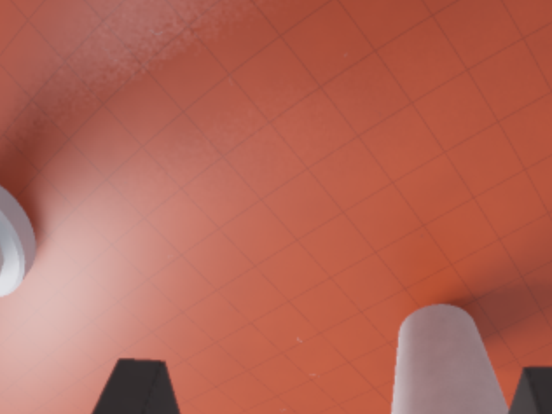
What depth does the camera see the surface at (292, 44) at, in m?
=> 0.267
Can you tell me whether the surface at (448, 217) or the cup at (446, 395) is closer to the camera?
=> cup at (446, 395)
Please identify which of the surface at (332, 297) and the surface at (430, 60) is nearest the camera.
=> surface at (430, 60)
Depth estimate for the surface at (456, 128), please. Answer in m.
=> 0.276
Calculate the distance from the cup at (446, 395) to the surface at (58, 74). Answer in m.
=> 0.275
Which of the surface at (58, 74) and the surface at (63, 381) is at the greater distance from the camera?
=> surface at (63, 381)
